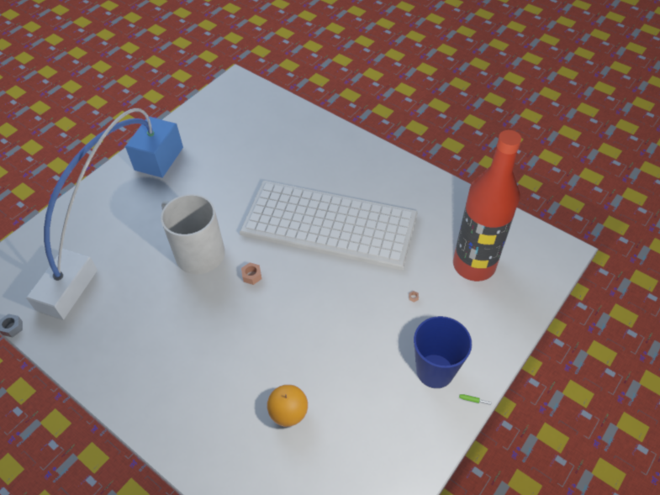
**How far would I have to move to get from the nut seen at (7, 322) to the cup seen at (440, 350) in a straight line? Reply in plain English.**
The distance is about 0.71 m.

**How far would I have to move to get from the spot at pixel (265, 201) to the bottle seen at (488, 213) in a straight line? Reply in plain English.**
The distance is about 0.43 m.

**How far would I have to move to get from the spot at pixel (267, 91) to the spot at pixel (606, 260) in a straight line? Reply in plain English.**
The distance is about 1.25 m.

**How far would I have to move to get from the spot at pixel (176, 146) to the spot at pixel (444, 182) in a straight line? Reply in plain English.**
The distance is about 0.53 m.

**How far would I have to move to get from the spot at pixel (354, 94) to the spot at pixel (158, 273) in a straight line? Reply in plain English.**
The distance is about 1.59 m.

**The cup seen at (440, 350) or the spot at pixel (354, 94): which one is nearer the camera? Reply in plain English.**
The closer one is the cup seen at (440, 350).

